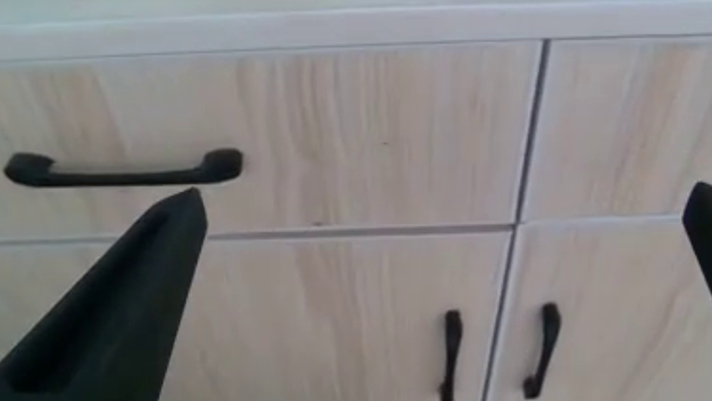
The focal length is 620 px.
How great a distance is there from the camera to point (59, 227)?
405 millimetres

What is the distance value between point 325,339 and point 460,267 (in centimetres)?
14.4

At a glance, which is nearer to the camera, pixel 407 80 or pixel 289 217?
pixel 407 80

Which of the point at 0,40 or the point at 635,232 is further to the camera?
the point at 635,232

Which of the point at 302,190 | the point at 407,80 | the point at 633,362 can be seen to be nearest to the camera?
the point at 407,80

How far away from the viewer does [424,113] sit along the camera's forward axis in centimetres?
33.3

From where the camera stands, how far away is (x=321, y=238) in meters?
0.414

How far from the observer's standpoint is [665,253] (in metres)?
0.434

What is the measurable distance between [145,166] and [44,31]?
8.3 cm

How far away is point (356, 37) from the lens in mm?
311

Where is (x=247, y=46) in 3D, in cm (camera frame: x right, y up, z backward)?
(-5.3, 7.6, -31.3)

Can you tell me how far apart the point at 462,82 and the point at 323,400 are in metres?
0.397

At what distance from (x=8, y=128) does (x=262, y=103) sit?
0.448ft

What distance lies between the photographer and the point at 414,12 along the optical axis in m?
0.310

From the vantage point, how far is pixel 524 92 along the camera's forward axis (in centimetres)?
32.3

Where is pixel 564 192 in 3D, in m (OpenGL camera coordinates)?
(0.131, 0.005, -0.381)

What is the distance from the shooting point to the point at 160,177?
0.357 meters

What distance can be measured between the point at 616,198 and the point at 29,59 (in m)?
0.341

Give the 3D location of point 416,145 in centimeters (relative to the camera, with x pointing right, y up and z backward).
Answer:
(3.4, 3.1, -34.9)

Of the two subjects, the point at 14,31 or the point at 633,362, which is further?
the point at 633,362

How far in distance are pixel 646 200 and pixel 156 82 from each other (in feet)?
0.986

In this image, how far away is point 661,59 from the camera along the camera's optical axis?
31.0 centimetres

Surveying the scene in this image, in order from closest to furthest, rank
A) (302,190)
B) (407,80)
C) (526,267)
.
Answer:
(407,80) < (302,190) < (526,267)
